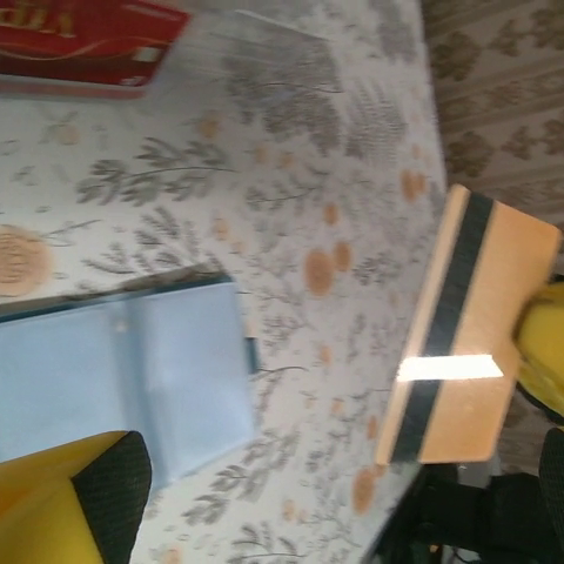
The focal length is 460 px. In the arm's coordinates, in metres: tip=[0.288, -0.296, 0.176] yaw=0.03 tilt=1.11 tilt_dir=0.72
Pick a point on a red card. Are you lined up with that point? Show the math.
Red card: pixel (73, 35)
Where the gripper would land if lowered vertically: (12, 409)
Offset right in the picture ≈ -0.003 m
Offset up in the picture ≈ 0.146 m
Picture right, in the arm's axes = (cos(yaw), sin(yaw)) = (cos(0.03), sin(0.03)) = (1.000, 0.030)
Picture up, in the arm's axes = (-sin(yaw), cos(yaw)) = (-0.030, 1.000)
Move = offset right * picture right + offset up * picture up = -0.003 * (1.000, 0.030) + 0.146 * (-0.030, 1.000) = (-0.007, 0.146) m
New position = tip + move = (0.288, -0.296) + (-0.007, 0.146) = (0.281, -0.150) m
Distance to move = sqrt((-0.007)^2 + 0.146^2) = 0.146 m
Lined up (within 0.02 m)? 0.146 >= 0.02, so no
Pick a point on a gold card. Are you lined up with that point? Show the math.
Gold card: pixel (472, 329)
Where the gripper would land if lowered vertically: (12, 409)
Offset right in the picture ≈ 0.062 m
Offset up in the picture ≈ 0.027 m
Picture right, in the arm's axes = (cos(yaw), sin(yaw)) = (cos(0.03), sin(0.03)) = (1.000, 0.030)
Picture up, in the arm's axes = (-sin(yaw), cos(yaw)) = (-0.030, 1.000)
Move = offset right * picture right + offset up * picture up = 0.062 * (1.000, 0.030) + 0.027 * (-0.030, 1.000) = (0.061, 0.029) m
New position = tip + move = (0.288, -0.296) + (0.061, 0.029) = (0.349, -0.267) m
Distance to move = sqrt(0.061^2 + 0.029^2) = 0.068 m
Lined up (within 0.02 m)? 0.068 >= 0.02, so no
